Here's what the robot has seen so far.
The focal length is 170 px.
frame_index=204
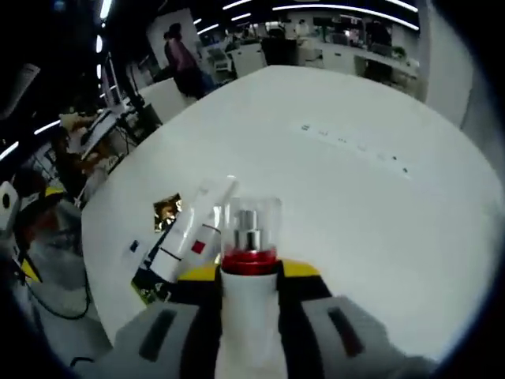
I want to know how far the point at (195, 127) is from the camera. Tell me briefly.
The depth of the point at (195, 127) is 42.9 cm.
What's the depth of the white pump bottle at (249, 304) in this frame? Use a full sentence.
From the lens, the white pump bottle at (249, 304) is about 9.2 cm away.
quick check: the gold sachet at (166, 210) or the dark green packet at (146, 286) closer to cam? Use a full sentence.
For the gold sachet at (166, 210) versus the dark green packet at (146, 286), closer to the camera is the dark green packet.
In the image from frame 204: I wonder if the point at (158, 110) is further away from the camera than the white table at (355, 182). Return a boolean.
true
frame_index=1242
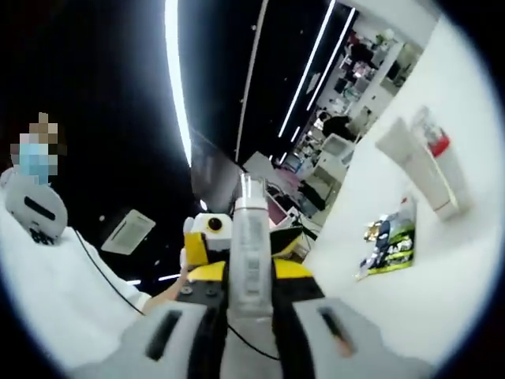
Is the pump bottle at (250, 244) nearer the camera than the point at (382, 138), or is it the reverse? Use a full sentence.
Between the pump bottle at (250, 244) and the point at (382, 138), the one closer to the camera is the pump bottle at (250, 244).
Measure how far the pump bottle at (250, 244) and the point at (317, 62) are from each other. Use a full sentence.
Going straight from the pump bottle at (250, 244) to the point at (317, 62) covers 620.9 cm.
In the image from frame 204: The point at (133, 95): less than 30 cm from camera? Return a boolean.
false
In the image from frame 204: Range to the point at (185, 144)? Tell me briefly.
The point at (185, 144) sits 38.4 cm from the camera.
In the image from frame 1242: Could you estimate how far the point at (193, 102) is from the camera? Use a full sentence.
The picture puts the point at (193, 102) at a depth of 223.8 cm.
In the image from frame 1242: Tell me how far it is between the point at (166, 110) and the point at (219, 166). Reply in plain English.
Straight-line distance, the point at (166, 110) to the point at (219, 166): 180.5 cm.
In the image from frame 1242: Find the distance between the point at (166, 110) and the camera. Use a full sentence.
In camera coordinates, the point at (166, 110) has a depth of 187.9 cm.
